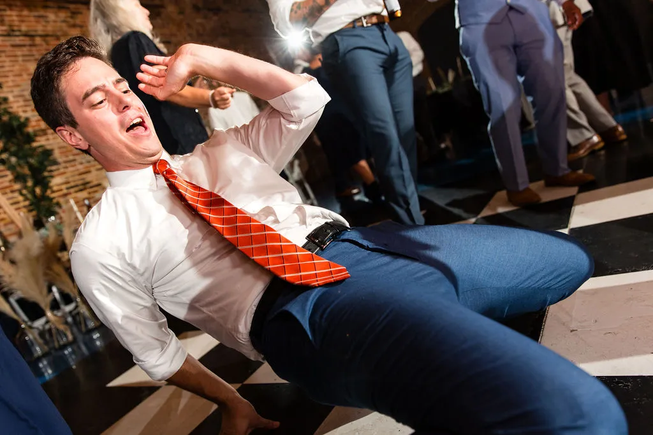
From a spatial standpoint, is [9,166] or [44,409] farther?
[9,166]

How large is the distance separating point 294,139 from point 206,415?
800 millimetres

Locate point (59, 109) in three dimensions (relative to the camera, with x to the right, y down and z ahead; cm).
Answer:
(-54, -22, 98)

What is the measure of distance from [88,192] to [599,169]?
124 inches

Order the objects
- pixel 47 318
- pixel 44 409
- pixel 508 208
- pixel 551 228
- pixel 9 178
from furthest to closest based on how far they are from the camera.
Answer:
pixel 9 178
pixel 47 318
pixel 508 208
pixel 551 228
pixel 44 409

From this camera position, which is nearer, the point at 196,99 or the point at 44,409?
the point at 44,409

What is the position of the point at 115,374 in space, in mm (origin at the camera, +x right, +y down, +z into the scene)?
(-813, 606, 1864)

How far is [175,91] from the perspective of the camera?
3.28ft

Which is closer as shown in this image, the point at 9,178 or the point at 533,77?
the point at 533,77

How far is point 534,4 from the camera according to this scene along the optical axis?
191 centimetres

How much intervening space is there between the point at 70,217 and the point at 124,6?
3.66 ft

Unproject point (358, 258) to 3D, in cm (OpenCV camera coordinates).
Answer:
(6, 8, 89)

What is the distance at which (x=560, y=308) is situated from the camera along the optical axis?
3.66 ft

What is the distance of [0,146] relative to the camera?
117 inches

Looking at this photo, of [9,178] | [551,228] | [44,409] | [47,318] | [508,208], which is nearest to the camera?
[44,409]

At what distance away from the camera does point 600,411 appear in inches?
21.9

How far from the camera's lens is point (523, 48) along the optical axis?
6.28 feet

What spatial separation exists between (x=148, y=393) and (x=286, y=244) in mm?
1041

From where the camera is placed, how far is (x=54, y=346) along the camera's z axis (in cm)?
246

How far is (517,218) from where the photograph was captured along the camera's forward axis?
70.2 inches

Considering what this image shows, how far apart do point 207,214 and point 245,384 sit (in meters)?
0.72

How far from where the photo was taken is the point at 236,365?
1576 millimetres

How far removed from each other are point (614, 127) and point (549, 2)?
67 centimetres
